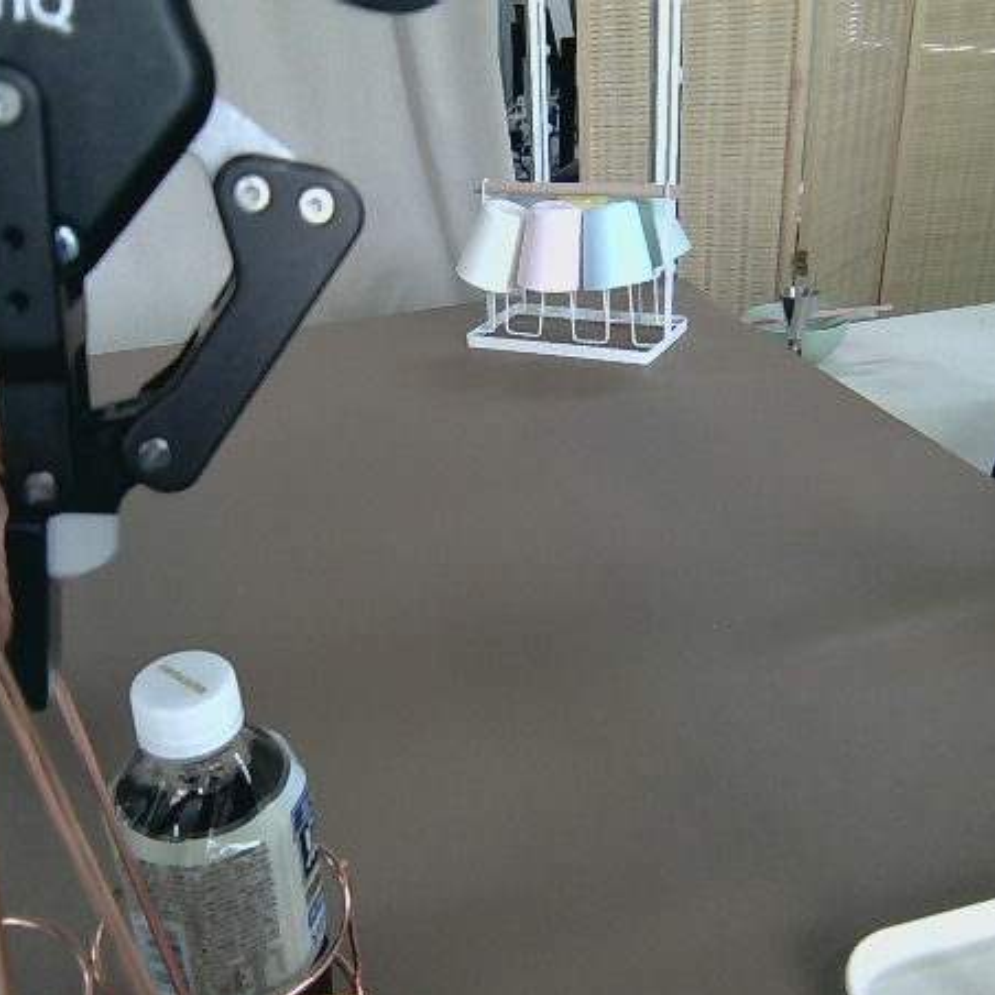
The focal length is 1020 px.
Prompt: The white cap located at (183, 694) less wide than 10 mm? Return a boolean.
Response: false

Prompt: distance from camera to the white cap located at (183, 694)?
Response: It's roughly 29.0 cm from the lens.

